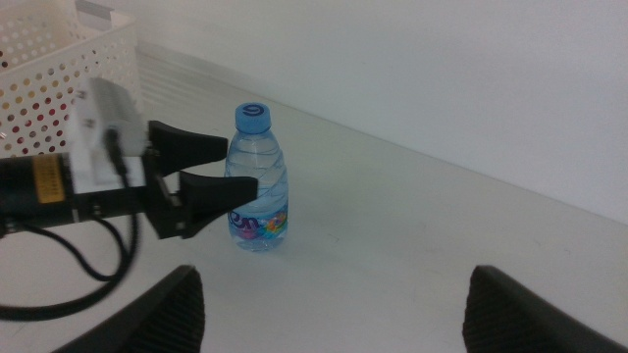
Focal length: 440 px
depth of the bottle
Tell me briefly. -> Roughly 44.1 centimeters from the viewpoint.
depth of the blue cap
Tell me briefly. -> Roughly 38.5 centimeters from the viewpoint.
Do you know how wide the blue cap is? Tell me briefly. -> I'd say 2.9 centimeters.
